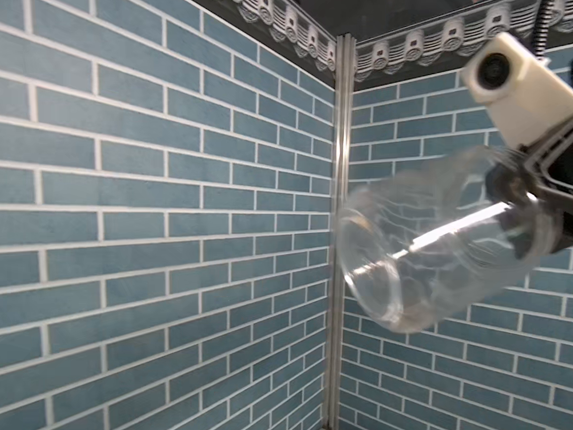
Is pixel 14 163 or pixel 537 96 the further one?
pixel 14 163

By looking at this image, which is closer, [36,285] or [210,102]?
[36,285]

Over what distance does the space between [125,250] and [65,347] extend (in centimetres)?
13.2

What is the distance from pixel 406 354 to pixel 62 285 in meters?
0.721

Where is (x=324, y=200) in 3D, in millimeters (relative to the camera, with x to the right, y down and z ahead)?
(99, -30, 872)

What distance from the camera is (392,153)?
826 millimetres

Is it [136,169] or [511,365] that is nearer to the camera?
[136,169]

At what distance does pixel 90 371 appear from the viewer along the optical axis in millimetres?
431

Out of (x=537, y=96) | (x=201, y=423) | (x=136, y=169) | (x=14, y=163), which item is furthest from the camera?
(x=201, y=423)

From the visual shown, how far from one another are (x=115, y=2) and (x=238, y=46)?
8.48 inches

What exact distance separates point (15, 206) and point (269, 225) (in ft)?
1.377

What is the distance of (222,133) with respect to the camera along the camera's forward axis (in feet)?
1.986

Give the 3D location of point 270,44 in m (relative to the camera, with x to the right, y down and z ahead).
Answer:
(-0.031, -0.311, 0.700)

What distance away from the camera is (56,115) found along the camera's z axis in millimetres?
410

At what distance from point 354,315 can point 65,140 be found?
0.722m

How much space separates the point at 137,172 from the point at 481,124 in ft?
2.182

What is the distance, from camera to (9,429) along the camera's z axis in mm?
359

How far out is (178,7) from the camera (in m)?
0.539

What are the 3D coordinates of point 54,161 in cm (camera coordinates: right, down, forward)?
(-26.8, -5.6, 40.7)

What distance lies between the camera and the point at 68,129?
0.420m

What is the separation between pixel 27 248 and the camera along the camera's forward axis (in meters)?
0.383

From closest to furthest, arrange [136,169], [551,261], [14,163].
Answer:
1. [14,163]
2. [136,169]
3. [551,261]

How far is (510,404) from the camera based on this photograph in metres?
0.645
